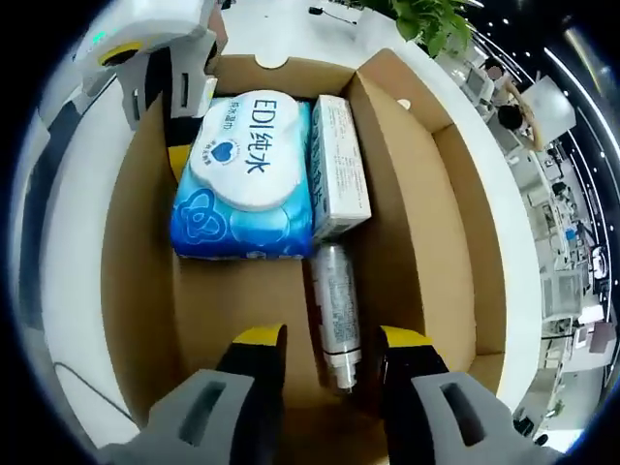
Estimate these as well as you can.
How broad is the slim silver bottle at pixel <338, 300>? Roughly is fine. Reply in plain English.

About 3 centimeters across.

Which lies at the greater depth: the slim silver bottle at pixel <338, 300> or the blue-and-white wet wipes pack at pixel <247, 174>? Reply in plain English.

I'd go with the slim silver bottle.

